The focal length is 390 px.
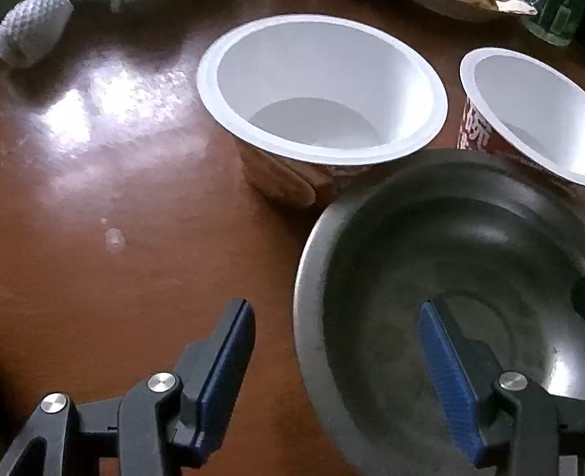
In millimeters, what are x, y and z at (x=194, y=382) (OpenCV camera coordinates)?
(-23, 33, 82)

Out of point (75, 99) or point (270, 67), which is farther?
point (75, 99)

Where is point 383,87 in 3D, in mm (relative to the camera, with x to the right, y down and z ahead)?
(45, -76, 180)

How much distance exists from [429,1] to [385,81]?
0.661 feet

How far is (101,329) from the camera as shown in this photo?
0.142 meters

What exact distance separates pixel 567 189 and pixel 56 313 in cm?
23.9

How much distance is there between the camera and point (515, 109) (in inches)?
8.16

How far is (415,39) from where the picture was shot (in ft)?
0.902

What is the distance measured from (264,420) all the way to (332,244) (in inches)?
2.77

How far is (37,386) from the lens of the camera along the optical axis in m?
0.126

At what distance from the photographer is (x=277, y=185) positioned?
0.532 feet

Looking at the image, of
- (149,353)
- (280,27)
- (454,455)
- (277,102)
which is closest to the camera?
(454,455)

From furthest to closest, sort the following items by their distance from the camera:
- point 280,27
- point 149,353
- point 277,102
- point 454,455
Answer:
point 277,102
point 280,27
point 149,353
point 454,455

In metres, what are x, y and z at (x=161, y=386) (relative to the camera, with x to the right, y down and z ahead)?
(-0.031, 0.034, 0.080)

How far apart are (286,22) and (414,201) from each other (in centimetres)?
11.2

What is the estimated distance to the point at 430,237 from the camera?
5.97 inches

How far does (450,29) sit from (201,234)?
0.967ft

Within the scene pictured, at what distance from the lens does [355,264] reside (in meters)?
0.135

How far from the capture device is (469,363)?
8.1 cm

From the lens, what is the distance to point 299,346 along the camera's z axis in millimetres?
103

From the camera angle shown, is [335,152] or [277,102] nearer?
[335,152]

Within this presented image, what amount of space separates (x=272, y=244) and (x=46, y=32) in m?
0.237

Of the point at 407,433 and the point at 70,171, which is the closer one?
the point at 407,433
